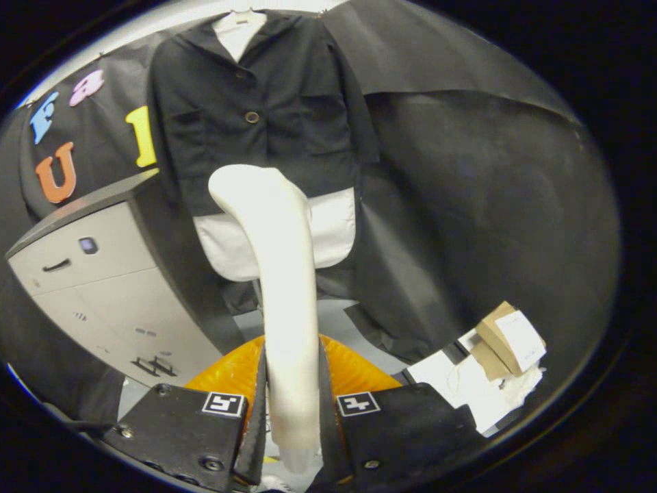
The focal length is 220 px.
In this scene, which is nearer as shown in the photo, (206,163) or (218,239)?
(206,163)

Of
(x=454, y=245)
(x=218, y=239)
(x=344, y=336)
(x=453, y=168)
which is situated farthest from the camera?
(x=344, y=336)

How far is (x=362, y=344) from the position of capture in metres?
1.095

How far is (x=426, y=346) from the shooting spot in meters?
0.915

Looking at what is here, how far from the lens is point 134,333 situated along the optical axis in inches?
13.50

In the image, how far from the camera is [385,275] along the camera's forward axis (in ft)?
3.407

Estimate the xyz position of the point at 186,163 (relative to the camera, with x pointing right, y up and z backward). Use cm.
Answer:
(-24.1, 17.0, -30.1)

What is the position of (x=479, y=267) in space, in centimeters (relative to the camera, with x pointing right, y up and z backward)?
(48.9, -7.1, -57.8)

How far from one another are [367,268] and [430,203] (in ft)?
1.883

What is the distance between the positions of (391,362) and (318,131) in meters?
1.189

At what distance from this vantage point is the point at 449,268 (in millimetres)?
695

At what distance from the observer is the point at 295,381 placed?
92mm

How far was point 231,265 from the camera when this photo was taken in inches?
16.41

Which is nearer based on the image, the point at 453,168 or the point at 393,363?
the point at 453,168

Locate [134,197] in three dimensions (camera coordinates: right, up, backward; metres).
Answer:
(-0.282, 0.088, -0.223)

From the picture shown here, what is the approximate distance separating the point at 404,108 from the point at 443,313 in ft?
2.854

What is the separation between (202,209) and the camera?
34.6cm

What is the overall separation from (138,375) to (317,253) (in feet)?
2.810

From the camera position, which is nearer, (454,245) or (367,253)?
(454,245)

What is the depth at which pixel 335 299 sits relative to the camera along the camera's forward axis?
140.9 cm

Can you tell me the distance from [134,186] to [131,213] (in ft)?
0.166

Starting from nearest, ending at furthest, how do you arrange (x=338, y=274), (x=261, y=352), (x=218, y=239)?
(x=261, y=352)
(x=218, y=239)
(x=338, y=274)

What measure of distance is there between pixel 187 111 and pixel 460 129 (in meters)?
0.635
